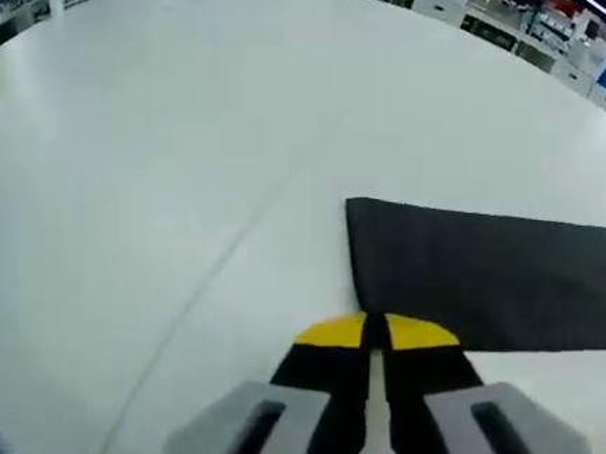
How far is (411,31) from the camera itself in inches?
20.30

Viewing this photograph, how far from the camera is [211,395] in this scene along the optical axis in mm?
111

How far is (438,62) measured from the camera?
1.313 ft

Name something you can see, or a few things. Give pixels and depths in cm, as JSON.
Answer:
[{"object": "dark template", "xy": [507, 275], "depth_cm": 15.2}]

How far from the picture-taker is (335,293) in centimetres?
14.7

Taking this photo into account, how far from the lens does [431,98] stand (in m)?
0.299

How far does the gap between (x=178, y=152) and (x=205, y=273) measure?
10.2 centimetres

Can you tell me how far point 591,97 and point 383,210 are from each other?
2.593 m

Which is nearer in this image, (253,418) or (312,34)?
(253,418)

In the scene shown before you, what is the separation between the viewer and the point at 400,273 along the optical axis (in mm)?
150

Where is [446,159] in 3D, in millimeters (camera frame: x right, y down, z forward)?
(121, -57, 226)

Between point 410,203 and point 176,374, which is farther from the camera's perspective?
point 410,203

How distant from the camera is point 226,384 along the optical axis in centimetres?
11.5

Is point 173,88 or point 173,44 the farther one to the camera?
point 173,44

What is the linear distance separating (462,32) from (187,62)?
0.807 meters

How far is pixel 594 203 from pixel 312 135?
324 millimetres

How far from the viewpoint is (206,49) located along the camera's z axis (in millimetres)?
326

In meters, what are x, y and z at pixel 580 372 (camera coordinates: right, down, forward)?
(0.163, 0.103, 0.108)
